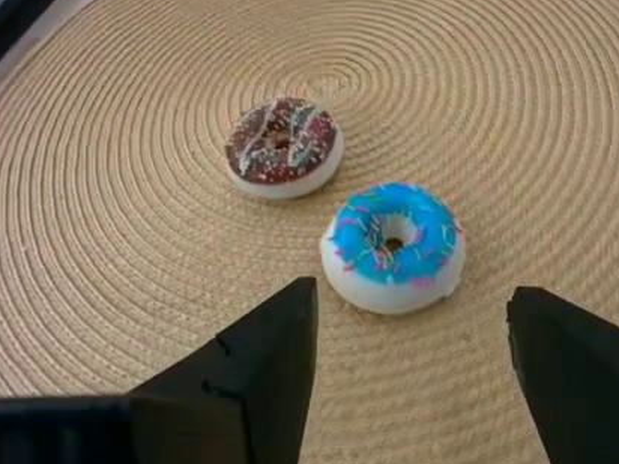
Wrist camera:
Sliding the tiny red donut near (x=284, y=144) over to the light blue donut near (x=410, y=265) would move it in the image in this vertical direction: down.
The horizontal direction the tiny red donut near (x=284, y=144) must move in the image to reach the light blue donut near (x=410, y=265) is right.
